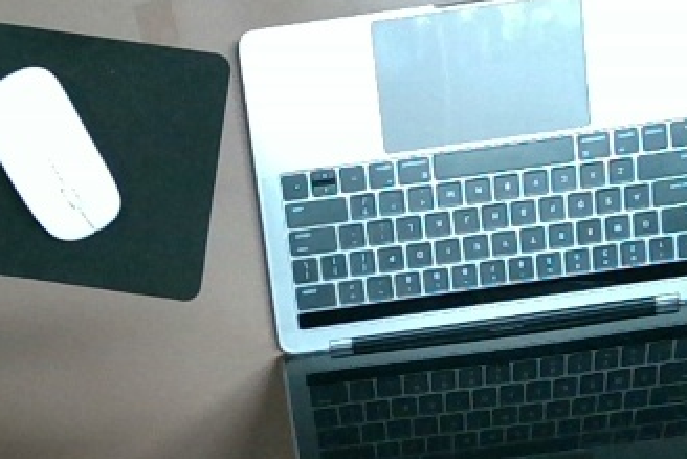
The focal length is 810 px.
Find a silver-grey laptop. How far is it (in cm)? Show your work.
Position in the image: (499, 162)
Edges: (473, 3), (517, 321)
Size in the image = sqrt((517 - 473)^2 + (321 - 3)^2) = 321 px
Real size: about 20.8 cm
Depth = focal length * real size / size in the image = 810 * 20.8 / 321 = 52.5 cm
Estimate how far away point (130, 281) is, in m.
0.54
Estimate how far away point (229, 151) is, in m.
0.53
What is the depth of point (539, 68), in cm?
51.5
